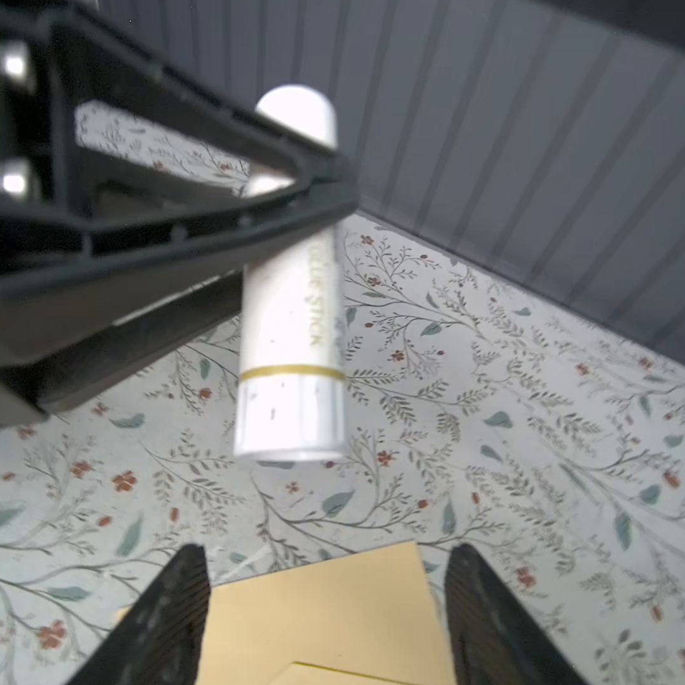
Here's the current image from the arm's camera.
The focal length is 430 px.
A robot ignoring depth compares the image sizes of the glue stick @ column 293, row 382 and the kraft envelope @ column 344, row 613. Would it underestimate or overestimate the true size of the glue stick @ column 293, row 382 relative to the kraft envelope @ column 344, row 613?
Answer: overestimate
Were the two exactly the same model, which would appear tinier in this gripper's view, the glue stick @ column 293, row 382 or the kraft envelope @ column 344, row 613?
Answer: the kraft envelope
